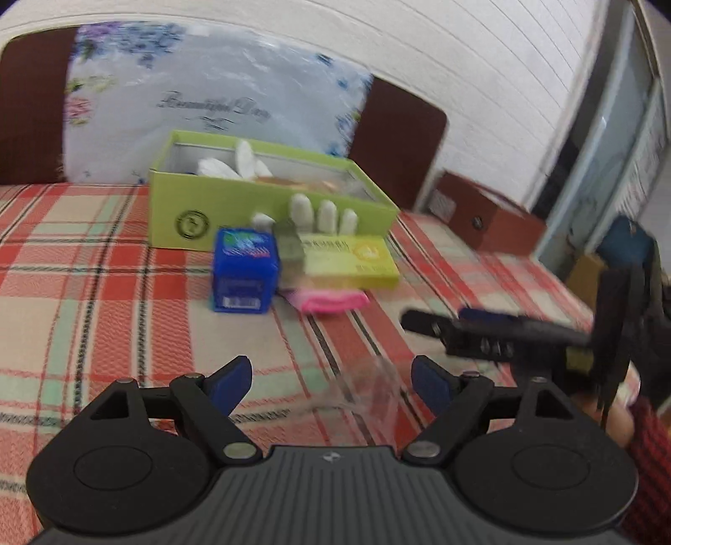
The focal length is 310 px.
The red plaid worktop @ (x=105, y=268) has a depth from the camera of 0.24 meters.
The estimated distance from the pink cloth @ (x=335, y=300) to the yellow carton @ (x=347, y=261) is 0.05 meters.
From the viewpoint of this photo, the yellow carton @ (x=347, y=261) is 0.30 meters away.
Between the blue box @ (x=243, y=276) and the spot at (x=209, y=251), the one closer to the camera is the blue box @ (x=243, y=276).
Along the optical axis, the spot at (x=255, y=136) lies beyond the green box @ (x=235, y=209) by 0.14 meters.
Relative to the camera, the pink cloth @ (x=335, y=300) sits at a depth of 0.27 meters.
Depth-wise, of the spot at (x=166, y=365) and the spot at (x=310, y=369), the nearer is the spot at (x=166, y=365).
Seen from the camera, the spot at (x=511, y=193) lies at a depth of 0.81 meters.
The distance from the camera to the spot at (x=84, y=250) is 0.25 meters.
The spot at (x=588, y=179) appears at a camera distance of 0.92 meters.
